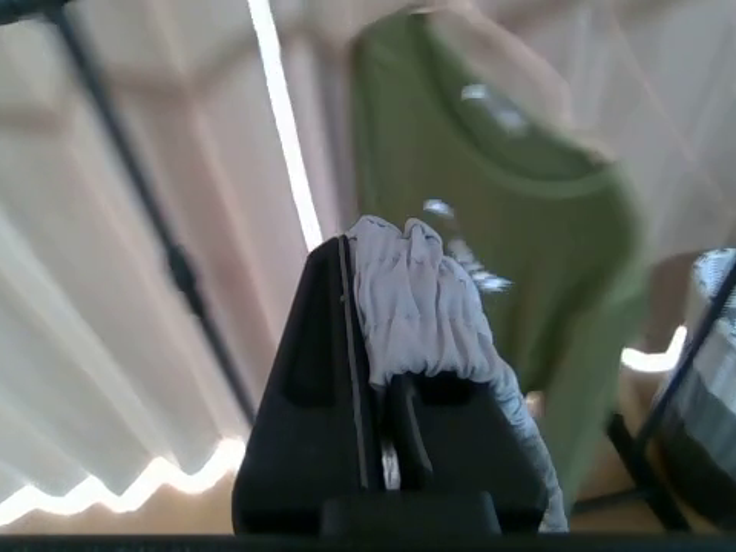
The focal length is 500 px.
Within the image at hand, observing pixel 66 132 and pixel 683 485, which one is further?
pixel 683 485

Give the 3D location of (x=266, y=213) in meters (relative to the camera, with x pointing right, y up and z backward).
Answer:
(-0.153, 0.092, -0.727)

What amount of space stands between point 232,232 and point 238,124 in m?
0.195

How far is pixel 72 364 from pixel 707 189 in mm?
1108

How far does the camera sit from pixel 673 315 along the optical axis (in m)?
1.041

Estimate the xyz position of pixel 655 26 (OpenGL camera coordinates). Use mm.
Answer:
(333, 291, -611)

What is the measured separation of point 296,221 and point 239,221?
89 mm

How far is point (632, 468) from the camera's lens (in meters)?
1.160

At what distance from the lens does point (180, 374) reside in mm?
988

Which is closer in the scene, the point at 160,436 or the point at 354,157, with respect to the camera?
the point at 354,157

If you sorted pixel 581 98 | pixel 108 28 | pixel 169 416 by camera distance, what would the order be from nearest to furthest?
pixel 108 28 < pixel 581 98 < pixel 169 416

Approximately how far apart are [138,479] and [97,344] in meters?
0.567

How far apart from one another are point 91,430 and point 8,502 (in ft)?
1.128

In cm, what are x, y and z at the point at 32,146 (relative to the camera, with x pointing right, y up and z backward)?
(-42.4, 16.5, -58.8)

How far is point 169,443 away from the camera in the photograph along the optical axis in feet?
3.479

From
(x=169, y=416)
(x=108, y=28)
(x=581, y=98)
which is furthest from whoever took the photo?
(x=169, y=416)

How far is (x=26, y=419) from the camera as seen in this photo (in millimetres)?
905

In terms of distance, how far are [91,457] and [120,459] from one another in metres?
0.067

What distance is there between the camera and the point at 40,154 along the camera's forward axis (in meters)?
0.601

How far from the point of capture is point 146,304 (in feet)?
2.760

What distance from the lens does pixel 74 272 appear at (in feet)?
2.321

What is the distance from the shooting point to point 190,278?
1.773 ft

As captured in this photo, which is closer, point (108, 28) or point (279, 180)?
point (108, 28)
